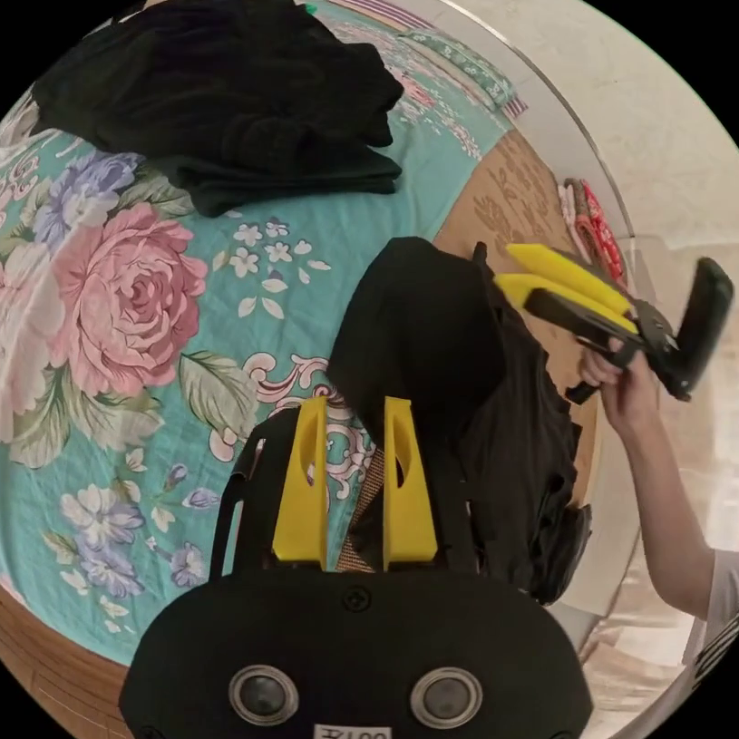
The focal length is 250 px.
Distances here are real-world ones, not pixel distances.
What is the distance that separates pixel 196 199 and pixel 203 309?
8.7 centimetres

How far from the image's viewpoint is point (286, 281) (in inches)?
7.62

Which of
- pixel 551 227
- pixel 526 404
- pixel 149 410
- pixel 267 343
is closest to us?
pixel 149 410

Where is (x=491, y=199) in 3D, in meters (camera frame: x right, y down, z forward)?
(0.261, -0.378, 0.460)

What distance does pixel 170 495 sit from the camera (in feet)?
0.40

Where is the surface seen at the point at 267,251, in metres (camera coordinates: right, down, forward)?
(-0.081, -0.098, 0.188)

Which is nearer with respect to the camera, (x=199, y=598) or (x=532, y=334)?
(x=199, y=598)

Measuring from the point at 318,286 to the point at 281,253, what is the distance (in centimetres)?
4.2

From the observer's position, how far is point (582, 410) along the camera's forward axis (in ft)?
2.10

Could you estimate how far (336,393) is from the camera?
0.20 m

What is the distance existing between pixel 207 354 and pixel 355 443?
5.26 inches

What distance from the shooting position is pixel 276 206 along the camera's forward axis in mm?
197

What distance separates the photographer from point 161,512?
0.11m

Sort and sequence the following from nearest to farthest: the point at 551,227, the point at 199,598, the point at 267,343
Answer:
the point at 199,598 < the point at 267,343 < the point at 551,227

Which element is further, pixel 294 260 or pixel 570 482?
pixel 570 482

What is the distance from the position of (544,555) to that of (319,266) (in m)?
0.68

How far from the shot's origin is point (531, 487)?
391mm

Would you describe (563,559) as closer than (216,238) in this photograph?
No

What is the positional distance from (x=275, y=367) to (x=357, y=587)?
158 millimetres

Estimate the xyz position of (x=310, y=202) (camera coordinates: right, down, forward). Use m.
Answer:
(-0.055, -0.162, 0.217)

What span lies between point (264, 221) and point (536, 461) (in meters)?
0.54

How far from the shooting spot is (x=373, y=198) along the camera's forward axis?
0.860 ft

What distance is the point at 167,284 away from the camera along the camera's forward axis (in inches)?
5.59
